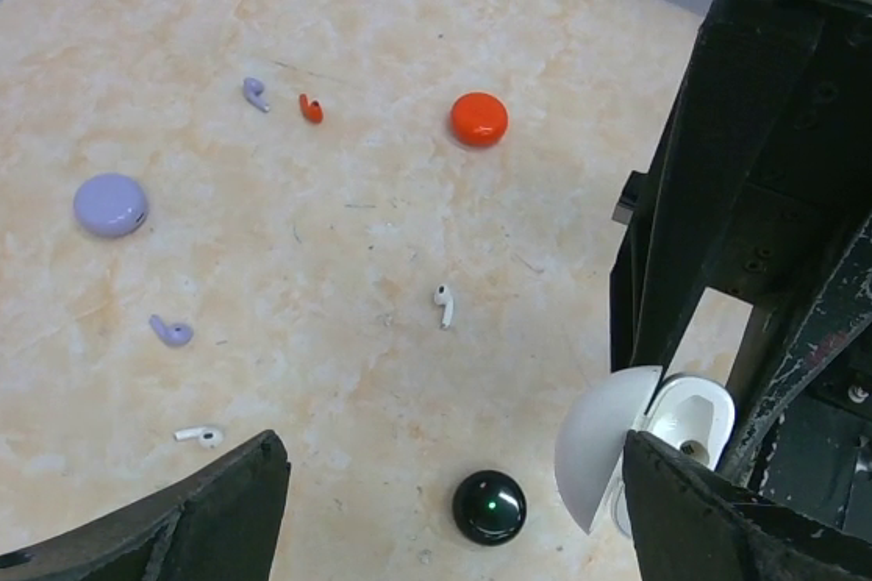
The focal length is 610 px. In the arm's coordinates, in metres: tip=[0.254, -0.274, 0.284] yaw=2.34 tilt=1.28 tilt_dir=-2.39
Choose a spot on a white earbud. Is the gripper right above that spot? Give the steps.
White earbud: pixel (441, 297)
Going straight down, the gripper lands at: (438, 563)
Offset right in the picture ≈ -0.002 m
Offset up in the picture ≈ 0.188 m
Picture right, in the arm's axes = (cos(yaw), sin(yaw)) = (cos(2.34), sin(2.34)) = (-0.696, 0.718)
Picture up, in the arm's axes = (-sin(yaw), cos(yaw)) = (-0.718, -0.696)
Move = offset right * picture right + offset up * picture up = -0.002 * (-0.696, 0.718) + 0.188 * (-0.718, -0.696) = (-0.134, -0.132) m
Target = tip + move = (0.254, -0.274) + (-0.134, -0.132) = (0.120, -0.406) m
Length of the move = sqrt((-0.134)^2 + (-0.132)^2) = 0.188 m
Lined up (within 0.02 m)? 0.188 >= 0.02, so no
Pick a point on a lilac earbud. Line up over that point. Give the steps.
Lilac earbud: pixel (178, 333)
Going straight down, the gripper lands at: (438, 563)
Offset right in the picture ≈ -0.184 m
Offset up in the picture ≈ 0.148 m
Picture right, in the arm's axes = (cos(yaw), sin(yaw)) = (cos(2.34), sin(2.34)) = (-0.696, 0.718)
Picture up, in the arm's axes = (-sin(yaw), cos(yaw)) = (-0.718, -0.696)
Move = offset right * picture right + offset up * picture up = -0.184 * (-0.696, 0.718) + 0.148 * (-0.718, -0.696) = (0.022, -0.235) m
Target = tip + move = (0.254, -0.274) + (0.022, -0.235) = (0.276, -0.509) m
Length of the move = sqrt(0.022^2 + (-0.235)^2) = 0.236 m
Lined up already (within 0.02 m)? 0.236 >= 0.02, so no
